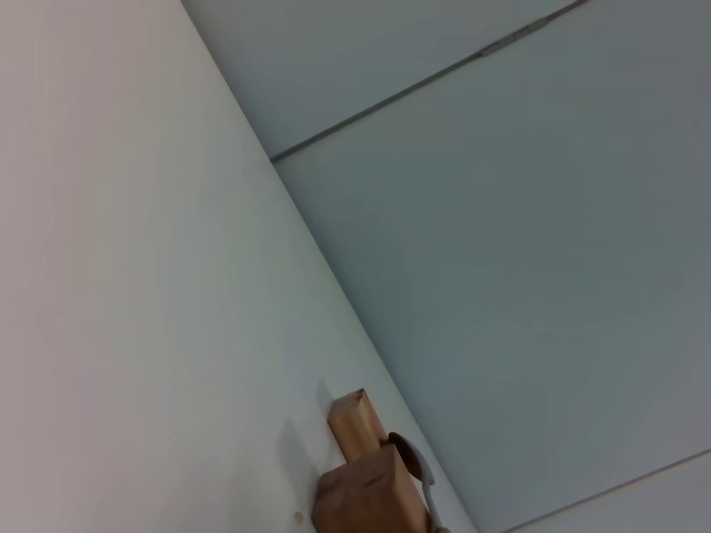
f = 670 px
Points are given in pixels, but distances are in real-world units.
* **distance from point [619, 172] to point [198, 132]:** 31.9 cm
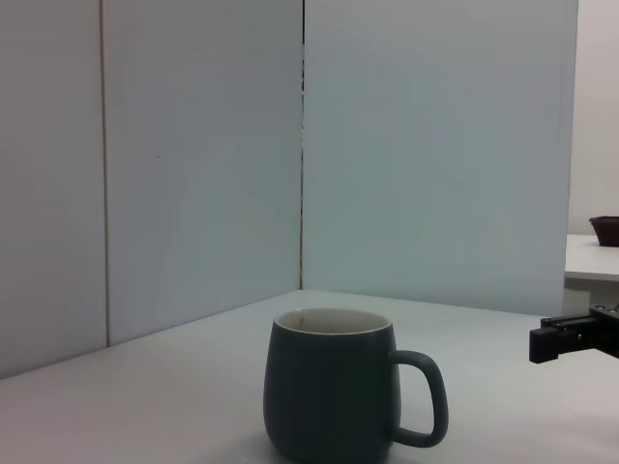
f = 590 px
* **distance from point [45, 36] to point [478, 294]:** 62.2 cm
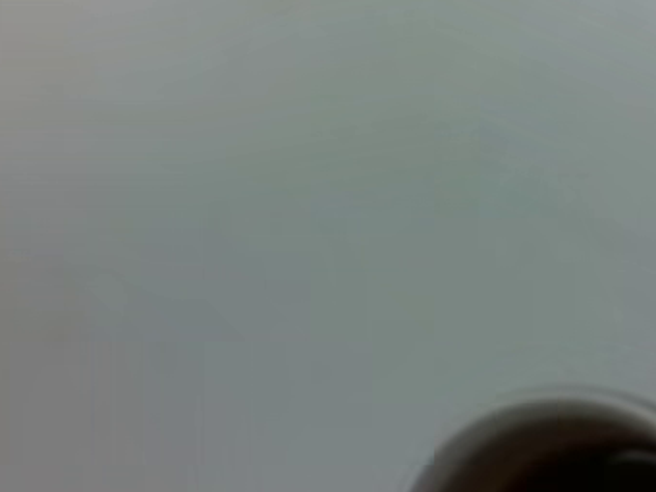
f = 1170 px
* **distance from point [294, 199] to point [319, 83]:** 4.2 cm
